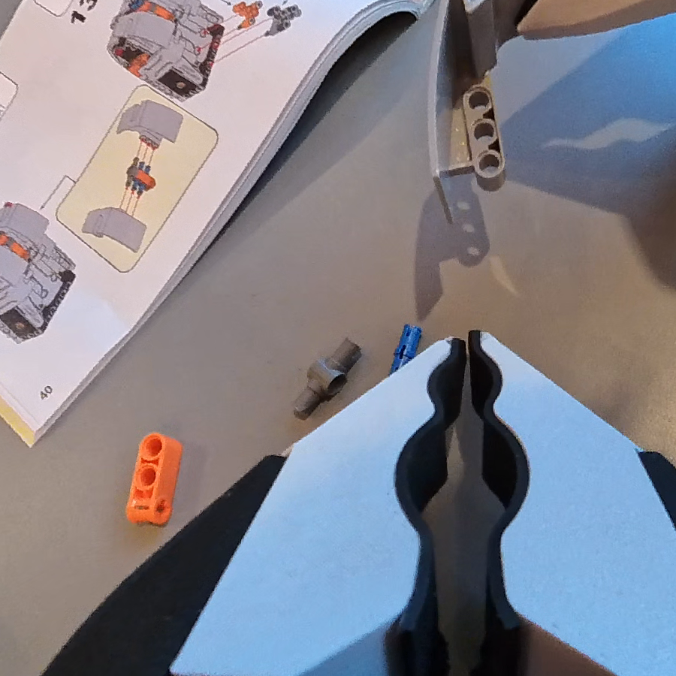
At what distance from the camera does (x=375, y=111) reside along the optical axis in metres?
0.202

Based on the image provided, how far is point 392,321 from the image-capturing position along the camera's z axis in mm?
171

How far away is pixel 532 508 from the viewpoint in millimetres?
79

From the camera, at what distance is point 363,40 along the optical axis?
0.709 feet

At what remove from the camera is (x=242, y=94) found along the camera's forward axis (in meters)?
0.204

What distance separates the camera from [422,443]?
98 mm

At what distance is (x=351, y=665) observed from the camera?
0.065 meters

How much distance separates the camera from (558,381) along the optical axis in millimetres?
147
